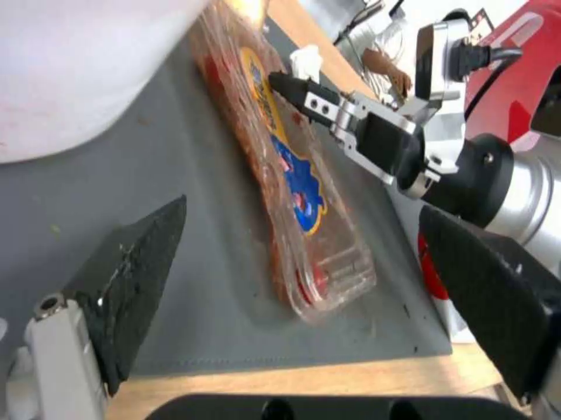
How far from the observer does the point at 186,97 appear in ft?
0.710

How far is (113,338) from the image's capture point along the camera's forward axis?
0.070 meters

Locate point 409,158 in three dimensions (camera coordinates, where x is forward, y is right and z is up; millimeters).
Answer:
(213, 98, 30)

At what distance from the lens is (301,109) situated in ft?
0.778

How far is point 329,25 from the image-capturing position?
3.077 metres

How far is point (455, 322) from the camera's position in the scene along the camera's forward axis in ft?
1.207

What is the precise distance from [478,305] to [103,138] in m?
0.175

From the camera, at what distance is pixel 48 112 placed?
0.322ft

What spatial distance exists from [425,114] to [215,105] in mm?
166

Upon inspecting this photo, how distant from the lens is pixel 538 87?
290mm

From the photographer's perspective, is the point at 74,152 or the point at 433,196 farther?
the point at 433,196

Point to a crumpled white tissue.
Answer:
(307, 58)

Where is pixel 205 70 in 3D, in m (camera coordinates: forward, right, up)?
(0.239, -0.062, 0.090)

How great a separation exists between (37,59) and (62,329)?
5.9 centimetres

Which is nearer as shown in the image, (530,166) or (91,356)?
(91,356)

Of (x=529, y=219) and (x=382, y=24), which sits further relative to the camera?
(x=382, y=24)

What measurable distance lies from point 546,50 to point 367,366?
0.305 meters

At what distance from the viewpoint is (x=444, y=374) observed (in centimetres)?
30.7
